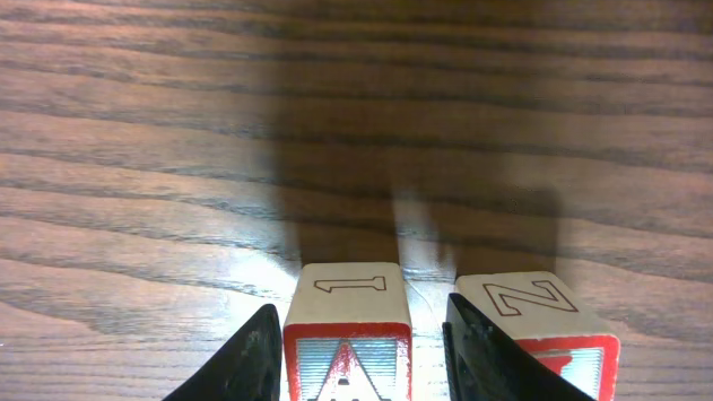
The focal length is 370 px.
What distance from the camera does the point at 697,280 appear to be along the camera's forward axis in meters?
0.110

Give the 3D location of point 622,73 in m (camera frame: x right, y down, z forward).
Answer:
(0.069, -0.033, 0.094)

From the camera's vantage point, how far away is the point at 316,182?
10.3 cm

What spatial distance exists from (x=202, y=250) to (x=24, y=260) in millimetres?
57

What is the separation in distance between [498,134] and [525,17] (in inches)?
1.16

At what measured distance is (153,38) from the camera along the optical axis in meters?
0.094

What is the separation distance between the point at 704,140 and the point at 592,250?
1.58 inches

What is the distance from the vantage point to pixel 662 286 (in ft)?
0.362

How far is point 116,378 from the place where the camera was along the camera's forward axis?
12.4cm

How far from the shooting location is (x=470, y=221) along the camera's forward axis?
0.106 meters

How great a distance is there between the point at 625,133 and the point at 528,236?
1.46 inches

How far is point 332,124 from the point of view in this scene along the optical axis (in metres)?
0.099

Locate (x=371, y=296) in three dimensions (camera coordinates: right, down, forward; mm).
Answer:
(4, 24, 92)

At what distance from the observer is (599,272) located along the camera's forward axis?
0.109m

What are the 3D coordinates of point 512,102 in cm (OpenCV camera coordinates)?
(4.1, -2.6, 9.7)

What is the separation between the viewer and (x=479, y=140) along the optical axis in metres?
0.099

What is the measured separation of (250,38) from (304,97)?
2.0 centimetres

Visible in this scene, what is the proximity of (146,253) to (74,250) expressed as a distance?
0.023 metres
